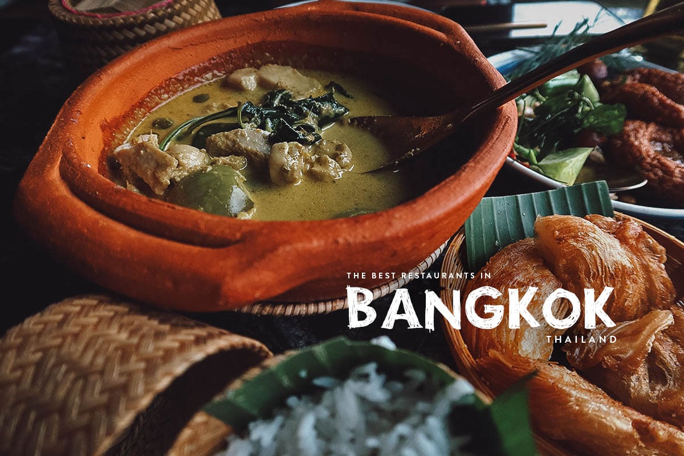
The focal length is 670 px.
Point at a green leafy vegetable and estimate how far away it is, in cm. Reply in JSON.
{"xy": [269, 118], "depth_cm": 34.7}
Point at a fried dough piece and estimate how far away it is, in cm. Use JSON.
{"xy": [518, 277], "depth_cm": 27.7}
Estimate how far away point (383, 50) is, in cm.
35.4
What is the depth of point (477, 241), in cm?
29.9
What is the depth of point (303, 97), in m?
0.36
